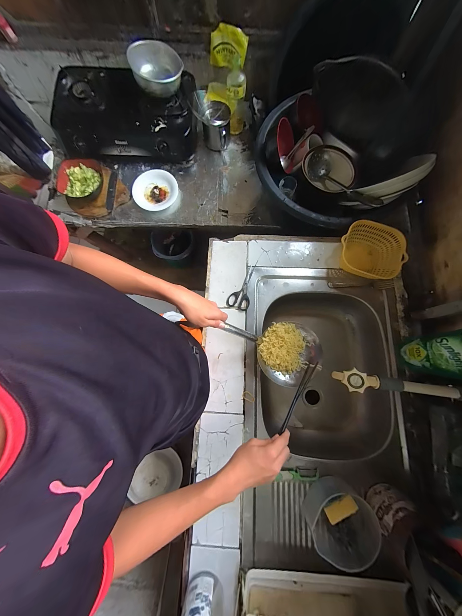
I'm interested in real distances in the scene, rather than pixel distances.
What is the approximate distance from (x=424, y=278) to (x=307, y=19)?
3.073 ft

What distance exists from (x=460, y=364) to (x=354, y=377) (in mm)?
265

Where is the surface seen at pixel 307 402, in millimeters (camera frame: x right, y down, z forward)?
(259, 321, 667)

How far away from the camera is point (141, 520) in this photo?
1.024 feet

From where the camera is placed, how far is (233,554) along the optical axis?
47.8 centimetres

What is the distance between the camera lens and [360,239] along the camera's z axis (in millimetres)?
646

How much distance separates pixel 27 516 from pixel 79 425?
0.05 meters

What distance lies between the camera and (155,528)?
30.4 cm

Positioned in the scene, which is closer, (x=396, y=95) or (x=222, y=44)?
(x=396, y=95)

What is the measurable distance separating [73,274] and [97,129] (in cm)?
106.5

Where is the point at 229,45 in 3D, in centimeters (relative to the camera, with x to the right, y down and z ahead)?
(-0.9, -114.9, 85.7)

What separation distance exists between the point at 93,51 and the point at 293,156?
1084 mm

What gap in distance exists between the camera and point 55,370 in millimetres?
151

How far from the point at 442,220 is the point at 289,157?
50.9cm

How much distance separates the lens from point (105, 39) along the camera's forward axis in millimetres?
881

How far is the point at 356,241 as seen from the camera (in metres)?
0.65

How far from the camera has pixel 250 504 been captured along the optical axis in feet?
1.74

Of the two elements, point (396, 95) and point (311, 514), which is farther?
point (396, 95)

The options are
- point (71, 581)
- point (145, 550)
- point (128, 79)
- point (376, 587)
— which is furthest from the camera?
point (128, 79)

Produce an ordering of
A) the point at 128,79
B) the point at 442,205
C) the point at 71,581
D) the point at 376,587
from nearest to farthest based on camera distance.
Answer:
the point at 71,581, the point at 376,587, the point at 442,205, the point at 128,79

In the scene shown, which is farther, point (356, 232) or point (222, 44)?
point (222, 44)

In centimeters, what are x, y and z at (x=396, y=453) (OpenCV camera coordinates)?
(46.3, 40.6, 54.8)

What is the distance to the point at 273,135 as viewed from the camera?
61.6 cm
